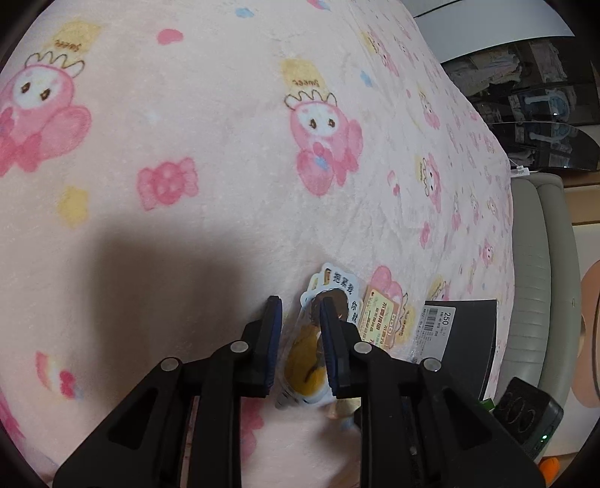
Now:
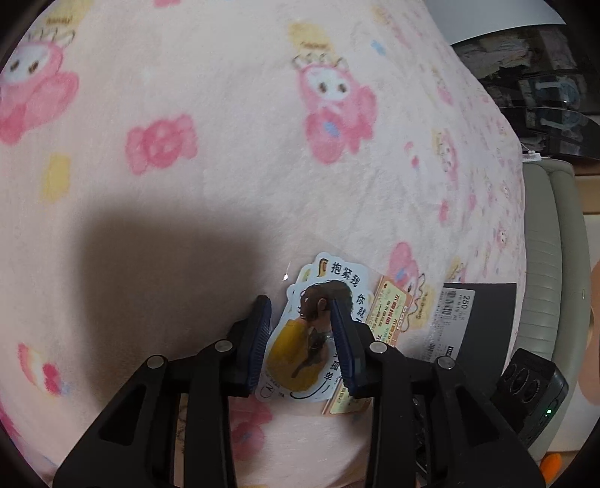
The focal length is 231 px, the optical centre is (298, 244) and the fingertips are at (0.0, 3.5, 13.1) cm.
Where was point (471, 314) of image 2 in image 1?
[451, 329]
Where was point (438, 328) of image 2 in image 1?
[420, 343]
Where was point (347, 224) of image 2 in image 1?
[334, 252]
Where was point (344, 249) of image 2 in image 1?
[331, 274]
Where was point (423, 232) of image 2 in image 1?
[404, 255]
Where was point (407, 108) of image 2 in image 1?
[391, 137]
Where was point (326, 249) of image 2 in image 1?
[315, 274]
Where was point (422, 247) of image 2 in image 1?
[403, 269]
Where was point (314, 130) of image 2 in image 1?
[305, 166]
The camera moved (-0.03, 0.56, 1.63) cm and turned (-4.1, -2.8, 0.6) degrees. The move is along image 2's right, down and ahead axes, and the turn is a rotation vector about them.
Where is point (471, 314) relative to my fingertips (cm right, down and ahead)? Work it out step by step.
In image 1: (451, 329)
Lens distortion: too large to triangulate
Estimated depth ≈ 20.2 cm
Right of the camera ≈ 19.8 cm
Down from the camera ≈ 8.0 cm
Offset = (right, down, depth) − fingertips = (19.8, 8.0, 20.2) − (0.0, 3.5, 13.1) = (19.8, 4.5, 7.1) cm
Would closing now pinch that exact spot? no
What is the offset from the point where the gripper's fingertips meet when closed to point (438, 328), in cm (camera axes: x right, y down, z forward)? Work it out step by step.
In image 1: (420, 343)
Lens distortion: too large to triangulate
Estimated depth ≈ 22.5 cm
Right of the camera ≈ 16.6 cm
Down from the camera ≈ 9.9 cm
Offset = (right, down, depth) − fingertips = (16.6, 9.9, 22.5) − (0.0, 3.5, 13.1) = (16.6, 6.4, 9.4) cm
Would closing now pinch that exact spot? no
